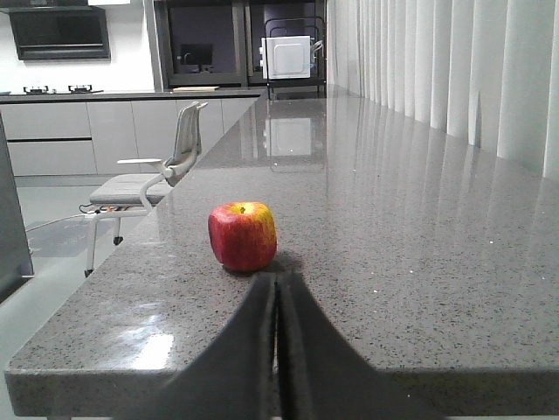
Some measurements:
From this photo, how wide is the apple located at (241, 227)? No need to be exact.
About 7cm, judging by the image.
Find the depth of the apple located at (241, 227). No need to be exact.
43cm or so.
